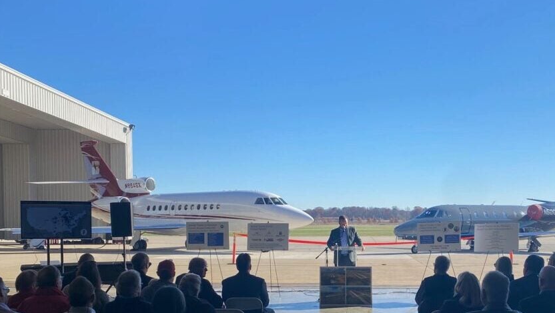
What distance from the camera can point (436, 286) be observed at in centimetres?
608

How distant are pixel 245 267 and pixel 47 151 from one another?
34395 mm

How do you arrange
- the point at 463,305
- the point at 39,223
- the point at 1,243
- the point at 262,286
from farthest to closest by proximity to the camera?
the point at 1,243
the point at 39,223
the point at 262,286
the point at 463,305

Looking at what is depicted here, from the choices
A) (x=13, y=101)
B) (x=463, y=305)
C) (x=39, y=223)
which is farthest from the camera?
(x=13, y=101)

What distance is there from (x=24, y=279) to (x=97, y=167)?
27.8 m

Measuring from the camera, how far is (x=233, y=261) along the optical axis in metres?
20.0

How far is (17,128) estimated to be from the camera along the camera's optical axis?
36.9 m

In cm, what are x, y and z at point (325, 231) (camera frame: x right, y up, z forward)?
(464, -721, 5682)

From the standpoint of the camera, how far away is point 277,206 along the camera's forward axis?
1122 inches

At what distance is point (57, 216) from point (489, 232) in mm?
6812

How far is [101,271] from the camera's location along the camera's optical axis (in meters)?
9.12

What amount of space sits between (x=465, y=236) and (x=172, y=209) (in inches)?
579

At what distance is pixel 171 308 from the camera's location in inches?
161

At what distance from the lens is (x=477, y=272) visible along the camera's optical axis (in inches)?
678

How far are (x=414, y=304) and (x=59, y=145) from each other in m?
32.2

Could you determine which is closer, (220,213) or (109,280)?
(109,280)

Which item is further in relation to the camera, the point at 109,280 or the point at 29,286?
the point at 109,280

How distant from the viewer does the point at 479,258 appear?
22619 millimetres

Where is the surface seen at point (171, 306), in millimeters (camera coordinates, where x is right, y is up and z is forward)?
(-712, -1013, 4082)

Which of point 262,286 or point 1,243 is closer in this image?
point 262,286

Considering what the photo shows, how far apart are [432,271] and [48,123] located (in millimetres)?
26247

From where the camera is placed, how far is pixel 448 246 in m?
10.2

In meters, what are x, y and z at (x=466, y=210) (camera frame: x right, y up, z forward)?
(9.19, -2.62, 28.33)
